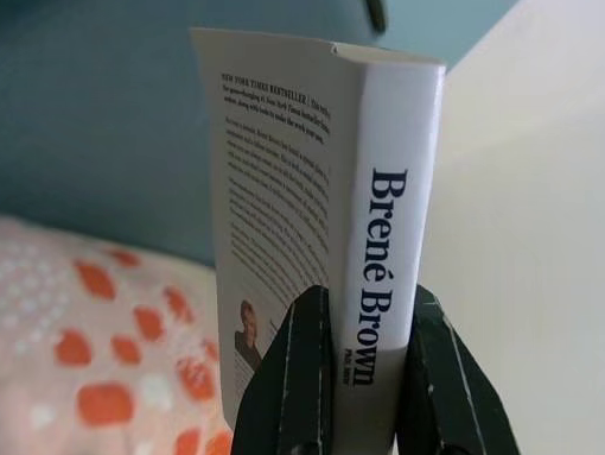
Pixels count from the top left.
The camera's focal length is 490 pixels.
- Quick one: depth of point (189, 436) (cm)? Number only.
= 61.1
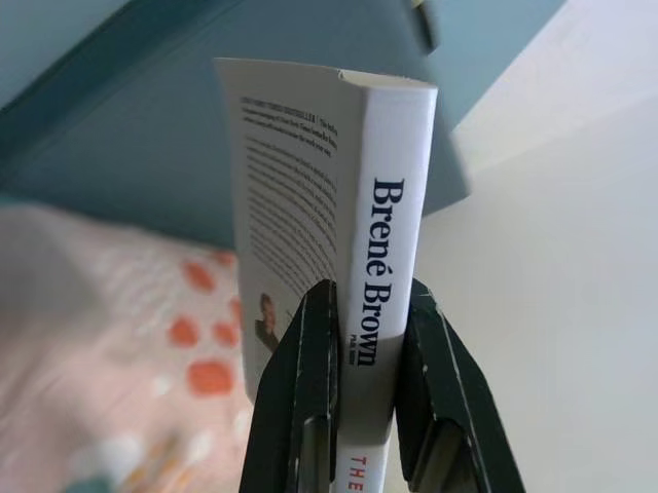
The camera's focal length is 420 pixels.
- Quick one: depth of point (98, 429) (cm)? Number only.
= 39.4
